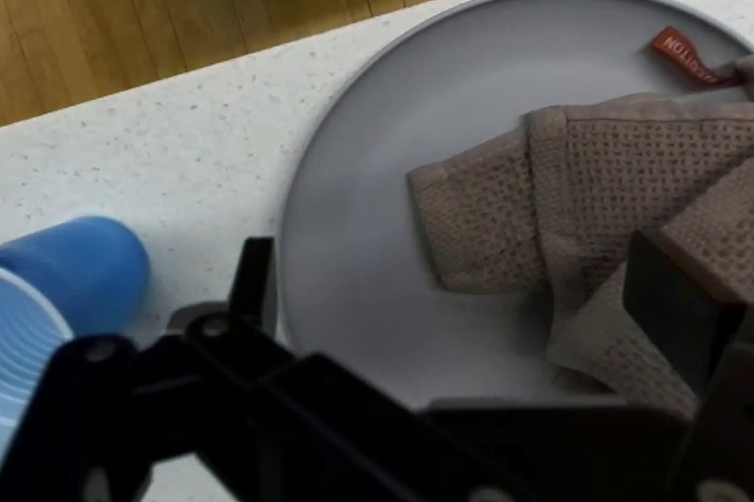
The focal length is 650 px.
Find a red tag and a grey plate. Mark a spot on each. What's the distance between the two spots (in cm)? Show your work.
Red tag: at (674, 45), depth ≈ 28.9 cm
Grey plate: at (531, 49), depth ≈ 30.3 cm
Difference across the image ≈ 5.9 cm
Depth difference = 30.3 - 28.9 = 1.4 cm
Straight-line distance = √(difference across the image² + depth difference²) = √(5.9² + 1.4²) = 6.1 cm
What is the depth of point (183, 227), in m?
0.342
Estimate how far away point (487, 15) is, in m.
0.296
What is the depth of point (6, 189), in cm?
34.6
